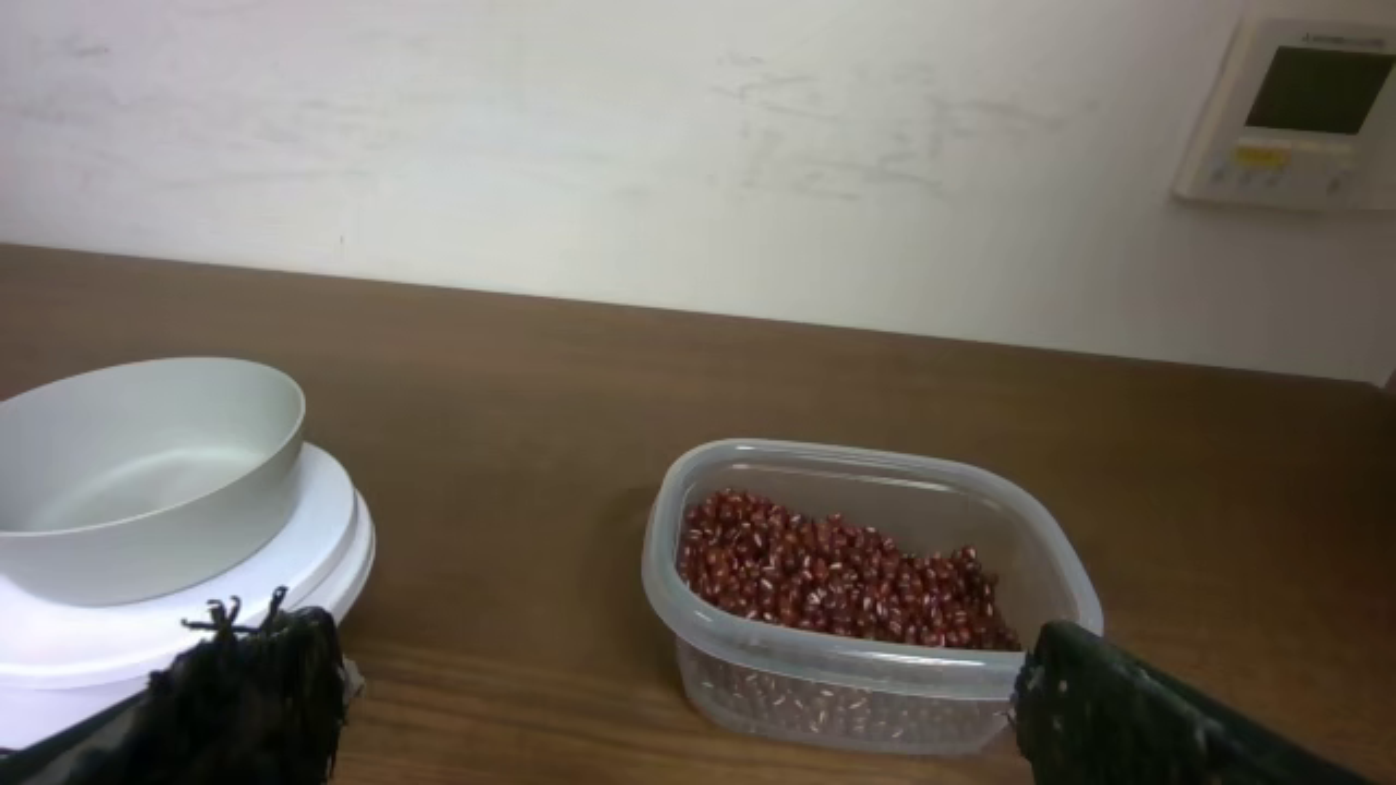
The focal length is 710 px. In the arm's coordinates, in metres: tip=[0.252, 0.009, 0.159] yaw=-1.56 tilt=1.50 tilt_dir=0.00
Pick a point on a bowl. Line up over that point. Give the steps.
Bowl: pixel (147, 445)
Where the gripper would land: below the image
Offset right in the image ≈ -0.239 m
Offset up in the image ≈ 0.198 m
Image right, in the arm's axes = (cos(yaw), sin(yaw)) = (cos(-1.56), sin(-1.56)) = (0.011, -1.000)
Image up, in the arm's axes = (-sin(yaw), cos(yaw)) = (1.000, 0.011)
Move = offset right · image right + offset up · image up = -0.239 · (0.011, -1.000) + 0.198 · (1.000, 0.011) = (0.195, 0.241) m
Target = tip + move = (0.252, 0.009) + (0.195, 0.241) = (0.447, 0.250) m
Distance to move = √(0.195² + 0.241²) = 0.310 m
Lined up before moving (within 0.02 m)? 0.310 ≥ 0.02, so no
